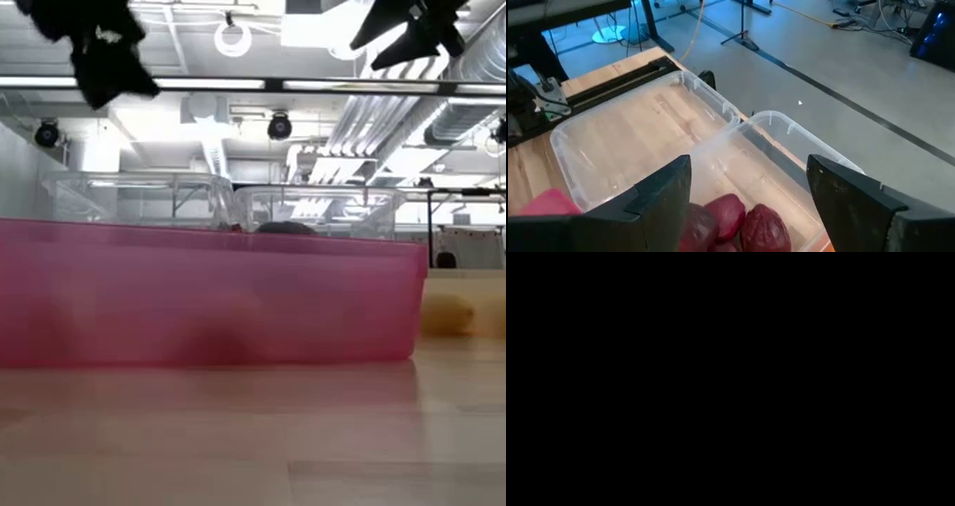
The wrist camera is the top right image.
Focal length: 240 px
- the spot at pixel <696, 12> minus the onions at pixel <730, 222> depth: 285.8 cm
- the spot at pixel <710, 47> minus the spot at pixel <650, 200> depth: 251.2 cm
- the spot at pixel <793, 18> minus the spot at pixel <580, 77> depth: 231.1 cm
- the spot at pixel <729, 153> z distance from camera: 52.1 cm
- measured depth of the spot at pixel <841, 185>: 8.0 cm
